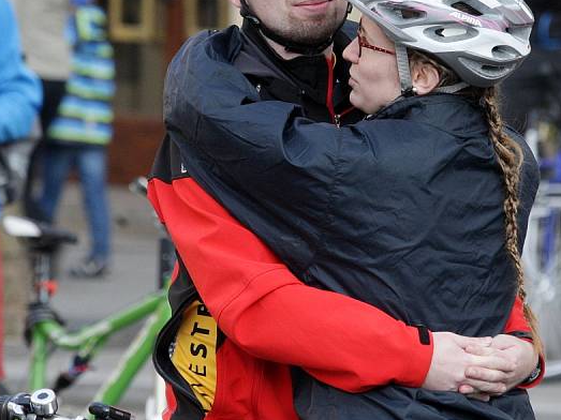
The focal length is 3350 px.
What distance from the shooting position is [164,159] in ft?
18.1

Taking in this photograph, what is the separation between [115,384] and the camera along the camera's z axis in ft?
33.8

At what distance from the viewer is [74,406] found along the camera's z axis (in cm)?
1406

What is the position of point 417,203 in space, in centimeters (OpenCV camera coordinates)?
(21, -1, 505)

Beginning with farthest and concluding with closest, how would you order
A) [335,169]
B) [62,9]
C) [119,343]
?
[62,9]
[119,343]
[335,169]

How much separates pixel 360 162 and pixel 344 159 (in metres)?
0.02

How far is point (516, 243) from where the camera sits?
17.4 ft

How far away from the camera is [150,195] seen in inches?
218

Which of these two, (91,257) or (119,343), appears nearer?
(119,343)

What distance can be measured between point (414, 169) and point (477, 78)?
11.1 inches

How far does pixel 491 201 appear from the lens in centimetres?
518

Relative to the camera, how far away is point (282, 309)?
16.6ft

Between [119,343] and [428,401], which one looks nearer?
[428,401]

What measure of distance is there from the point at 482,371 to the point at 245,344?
0.36 meters

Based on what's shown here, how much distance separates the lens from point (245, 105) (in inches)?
203

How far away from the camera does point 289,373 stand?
5.36 m

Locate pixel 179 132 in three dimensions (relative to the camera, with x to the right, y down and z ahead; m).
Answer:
(-0.16, -0.12, 5.27)

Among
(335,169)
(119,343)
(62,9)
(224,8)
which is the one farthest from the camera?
(224,8)

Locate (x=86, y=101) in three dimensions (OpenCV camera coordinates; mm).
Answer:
(-1101, -617, 19021)

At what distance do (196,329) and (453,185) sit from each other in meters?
0.63

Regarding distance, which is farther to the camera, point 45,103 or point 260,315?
point 45,103

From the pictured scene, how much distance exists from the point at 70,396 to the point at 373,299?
910cm

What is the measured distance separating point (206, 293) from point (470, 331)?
16.2 inches
